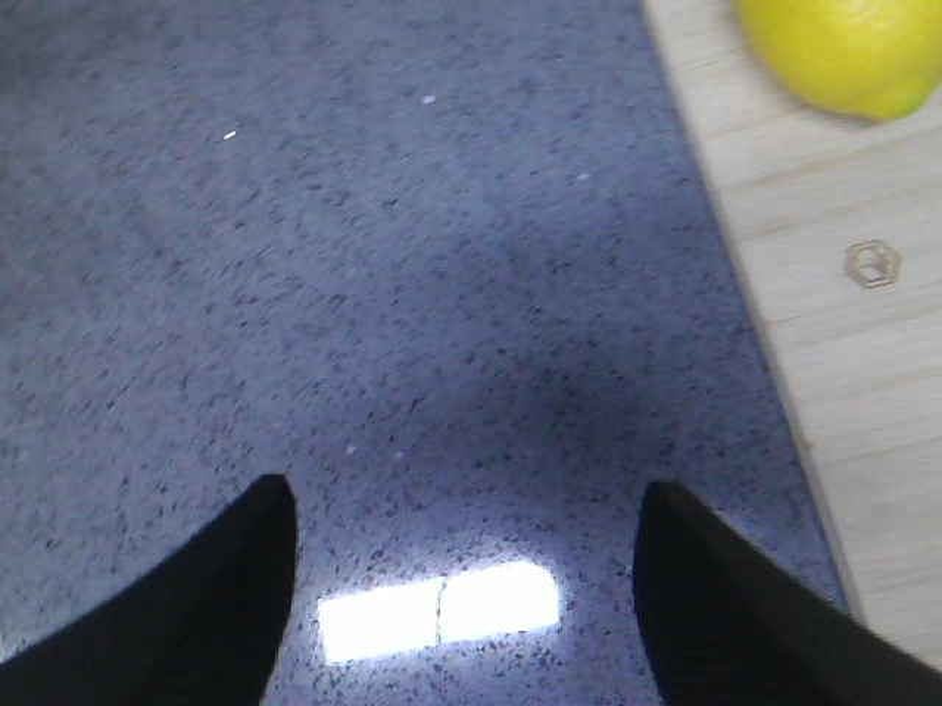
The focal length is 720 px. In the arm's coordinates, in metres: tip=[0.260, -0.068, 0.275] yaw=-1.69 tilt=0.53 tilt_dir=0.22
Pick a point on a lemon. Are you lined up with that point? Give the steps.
Lemon: pixel (855, 58)
Where the gripper would land: (536, 472)
Gap right in the image ≈ 0.096 m
Gap up in the image ≈ 0.127 m
Image right, in the arm's axes = (cos(yaw), sin(yaw)) = (cos(-1.69), sin(-1.69)) = (-0.119, -0.993)
Image up, in the arm's axes = (-sin(yaw), cos(yaw)) = (0.993, -0.119)
Move = gap right × image right + gap up × image up = 0.096 × (-0.119, -0.993) + 0.127 × (0.993, -0.119) = (0.115, -0.110) m
Goal = tip + move = (0.260, -0.068) + (0.115, -0.110) = (0.375, -0.178) m
Distance to move = √(0.115² + (-0.110)²) = 0.159 m
Lined up (within 0.02 m)? 0.159 ≥ 0.02, so no
